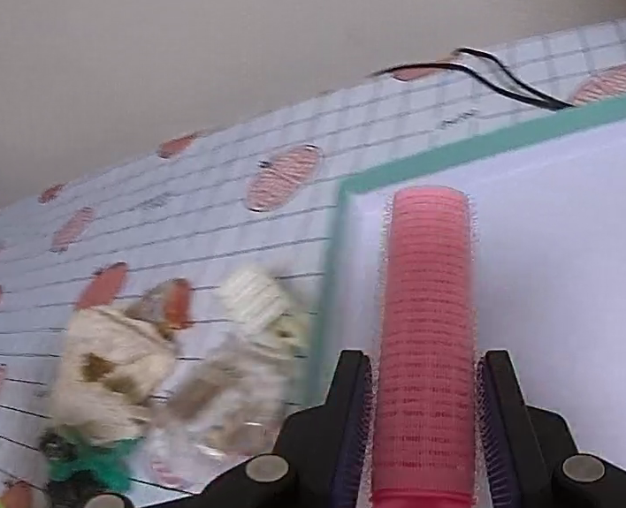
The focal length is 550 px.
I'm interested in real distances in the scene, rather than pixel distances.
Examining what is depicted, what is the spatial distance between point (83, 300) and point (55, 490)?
8.57 inches

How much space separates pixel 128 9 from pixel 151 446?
487mm

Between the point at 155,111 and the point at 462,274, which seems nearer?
the point at 462,274

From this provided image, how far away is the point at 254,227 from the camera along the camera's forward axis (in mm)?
402

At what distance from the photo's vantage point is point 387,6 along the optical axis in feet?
1.557

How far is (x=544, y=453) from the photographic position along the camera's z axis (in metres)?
0.079

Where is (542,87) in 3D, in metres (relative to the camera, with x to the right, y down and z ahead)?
(0.155, -0.115, 0.337)

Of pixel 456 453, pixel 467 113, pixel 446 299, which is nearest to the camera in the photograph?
pixel 456 453

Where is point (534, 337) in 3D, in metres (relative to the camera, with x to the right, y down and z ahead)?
(0.098, 0.038, 0.227)

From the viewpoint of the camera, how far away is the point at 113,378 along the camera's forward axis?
1.086 ft

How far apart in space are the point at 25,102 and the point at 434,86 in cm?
64.7

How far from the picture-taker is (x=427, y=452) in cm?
9.8

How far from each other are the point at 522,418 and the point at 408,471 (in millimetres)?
24

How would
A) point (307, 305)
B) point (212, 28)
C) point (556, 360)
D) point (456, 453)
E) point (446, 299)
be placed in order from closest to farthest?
point (456, 453) → point (446, 299) → point (556, 360) → point (307, 305) → point (212, 28)

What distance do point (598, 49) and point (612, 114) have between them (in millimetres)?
115

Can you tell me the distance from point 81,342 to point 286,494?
0.291 m

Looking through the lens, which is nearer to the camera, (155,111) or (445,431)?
(445,431)

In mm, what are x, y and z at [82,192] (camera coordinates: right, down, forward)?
(-304, -75, 664)

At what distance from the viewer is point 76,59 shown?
63.9 cm

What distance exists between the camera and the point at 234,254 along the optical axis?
394mm

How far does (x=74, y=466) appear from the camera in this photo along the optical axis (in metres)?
0.299

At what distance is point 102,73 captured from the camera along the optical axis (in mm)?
645
